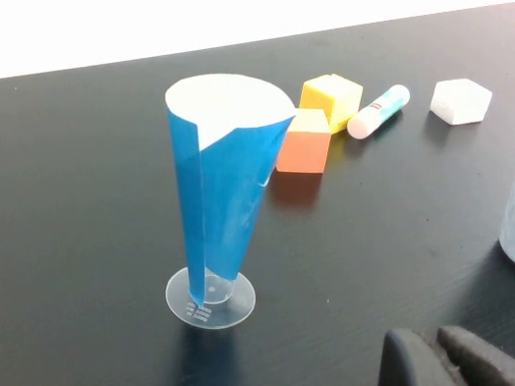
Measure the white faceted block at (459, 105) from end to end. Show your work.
Actual span ≈ 4.2 cm
Edge pixels: (454, 124), (467, 79)
Span in the image = sqrt((467 - 454)^2 + (124 - 79)^2) = 47 px
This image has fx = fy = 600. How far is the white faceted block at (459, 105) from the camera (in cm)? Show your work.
Depth = focal length * actual span / span in the image = 600 * 4.2 / 47 = 53.6 cm
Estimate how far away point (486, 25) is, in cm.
80.2
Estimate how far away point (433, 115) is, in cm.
56.8
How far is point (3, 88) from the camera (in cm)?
56.6
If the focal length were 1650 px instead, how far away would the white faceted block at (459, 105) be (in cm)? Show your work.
Depth = focal length * actual span / span in the image = 1650 * 4.2 / 47 = 147.4 cm
